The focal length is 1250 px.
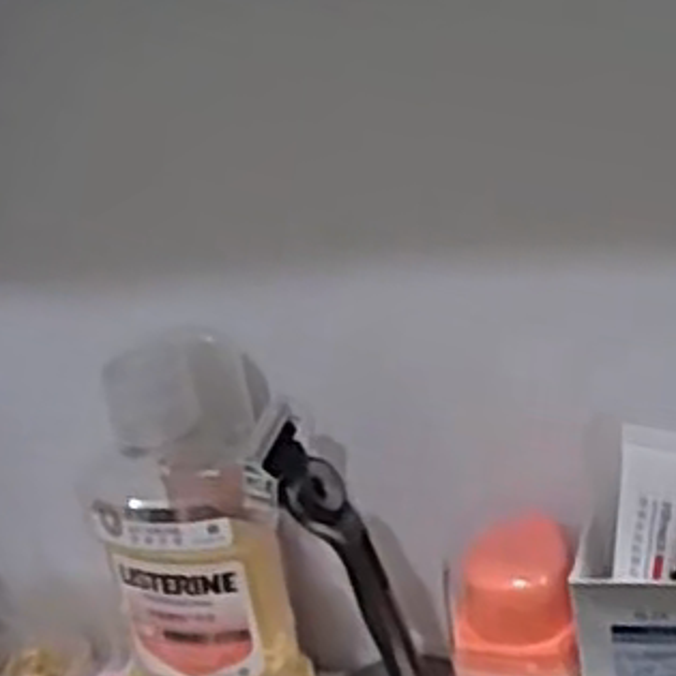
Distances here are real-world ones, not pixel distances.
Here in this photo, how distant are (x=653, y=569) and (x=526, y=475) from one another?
7.3 centimetres

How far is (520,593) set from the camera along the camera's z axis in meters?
0.461

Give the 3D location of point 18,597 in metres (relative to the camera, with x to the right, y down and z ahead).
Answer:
(-0.148, 0.120, 0.624)

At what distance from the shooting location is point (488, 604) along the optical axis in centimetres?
46.5

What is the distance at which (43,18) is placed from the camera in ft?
1.950

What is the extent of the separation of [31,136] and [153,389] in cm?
18.8

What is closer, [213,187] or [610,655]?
[610,655]

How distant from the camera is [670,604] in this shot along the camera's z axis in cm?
42.6

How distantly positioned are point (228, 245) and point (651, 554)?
1.036 feet

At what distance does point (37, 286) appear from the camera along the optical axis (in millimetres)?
620

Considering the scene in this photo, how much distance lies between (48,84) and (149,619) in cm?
25.4

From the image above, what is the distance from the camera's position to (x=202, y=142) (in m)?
0.654

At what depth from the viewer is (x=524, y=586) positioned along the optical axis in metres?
0.461

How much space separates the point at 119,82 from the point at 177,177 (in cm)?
5.7

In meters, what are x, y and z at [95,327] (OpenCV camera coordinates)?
(-0.119, -0.007, 0.642)

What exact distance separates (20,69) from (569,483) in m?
0.319

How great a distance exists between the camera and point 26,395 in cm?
61.9

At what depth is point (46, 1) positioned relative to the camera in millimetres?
593

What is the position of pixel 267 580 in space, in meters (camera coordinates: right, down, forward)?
(-0.026, 0.093, 0.504)
